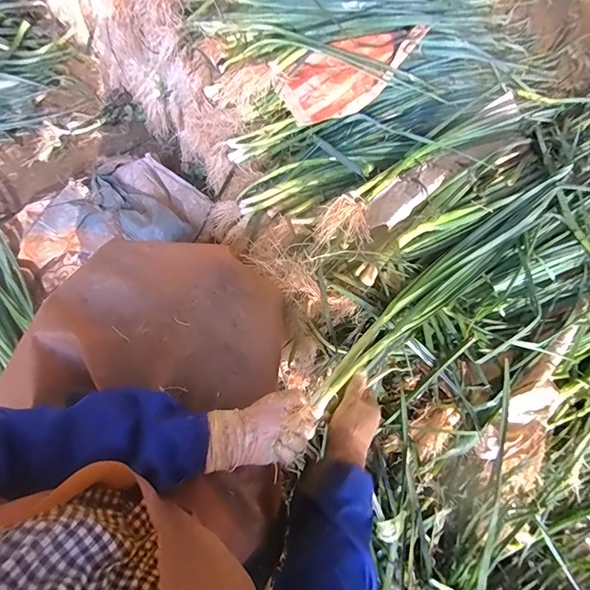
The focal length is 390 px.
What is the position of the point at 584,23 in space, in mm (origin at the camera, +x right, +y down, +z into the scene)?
(827, -777, 1121)

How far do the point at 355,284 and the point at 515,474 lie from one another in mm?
415

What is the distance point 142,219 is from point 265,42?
1.501 ft

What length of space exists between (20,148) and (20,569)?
3.731ft

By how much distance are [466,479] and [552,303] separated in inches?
13.65

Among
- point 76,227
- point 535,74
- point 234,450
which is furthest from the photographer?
point 535,74

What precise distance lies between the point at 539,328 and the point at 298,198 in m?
0.486

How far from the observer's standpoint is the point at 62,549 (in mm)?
244

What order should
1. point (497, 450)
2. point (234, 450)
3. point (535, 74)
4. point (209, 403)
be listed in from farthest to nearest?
1. point (535, 74)
2. point (497, 450)
3. point (209, 403)
4. point (234, 450)

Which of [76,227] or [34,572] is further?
[76,227]

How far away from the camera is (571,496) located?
28.37 inches

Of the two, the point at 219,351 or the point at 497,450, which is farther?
the point at 497,450

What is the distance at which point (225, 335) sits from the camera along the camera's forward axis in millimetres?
511

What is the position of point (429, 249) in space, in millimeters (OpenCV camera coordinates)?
(229, -78, 664)

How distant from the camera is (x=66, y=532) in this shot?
24.7 centimetres

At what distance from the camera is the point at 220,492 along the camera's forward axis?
1.458ft

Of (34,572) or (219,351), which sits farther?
(219,351)

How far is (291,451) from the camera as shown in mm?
482

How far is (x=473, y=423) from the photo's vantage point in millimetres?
615

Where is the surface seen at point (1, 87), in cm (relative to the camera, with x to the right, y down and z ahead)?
(-78.5, -55.5, 104.8)

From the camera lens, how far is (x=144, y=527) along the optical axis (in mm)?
333

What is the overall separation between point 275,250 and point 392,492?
0.476 metres

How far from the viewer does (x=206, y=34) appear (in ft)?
2.609
